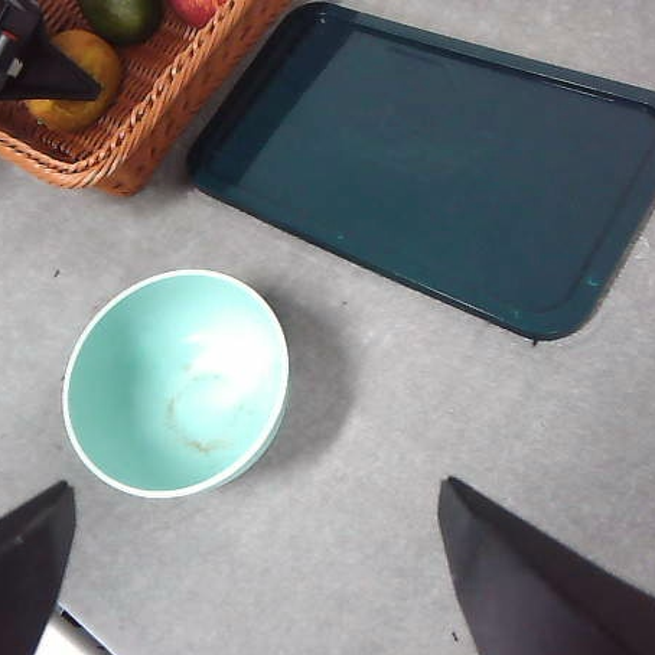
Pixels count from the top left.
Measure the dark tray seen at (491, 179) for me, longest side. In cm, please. 27.0 cm
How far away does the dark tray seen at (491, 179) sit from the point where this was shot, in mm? 379 mm
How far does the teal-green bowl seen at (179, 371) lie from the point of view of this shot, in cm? 38.2 cm
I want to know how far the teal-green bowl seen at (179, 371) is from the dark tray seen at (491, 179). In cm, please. 21.3 cm
